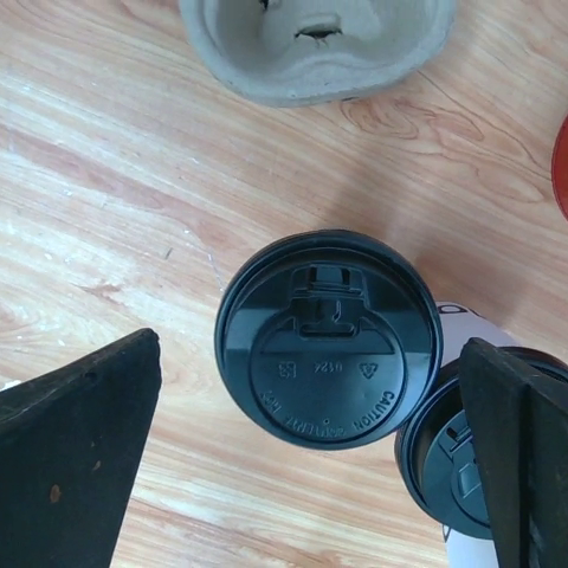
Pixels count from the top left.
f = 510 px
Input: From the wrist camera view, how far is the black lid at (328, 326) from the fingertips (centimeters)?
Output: About 3.9 centimeters
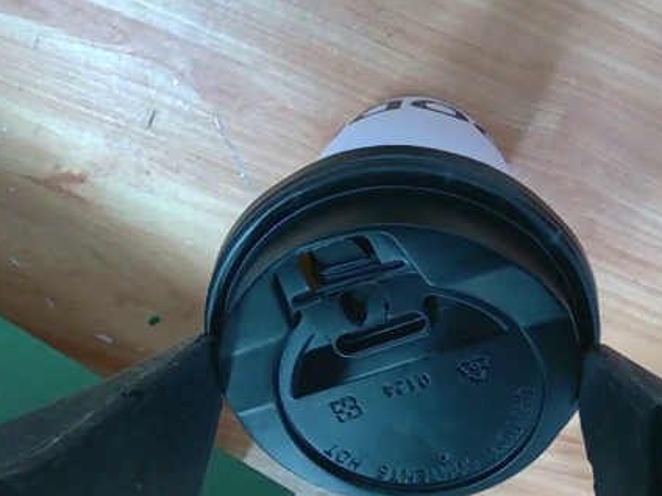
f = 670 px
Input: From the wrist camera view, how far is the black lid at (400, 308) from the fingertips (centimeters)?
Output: About 2.0 centimeters
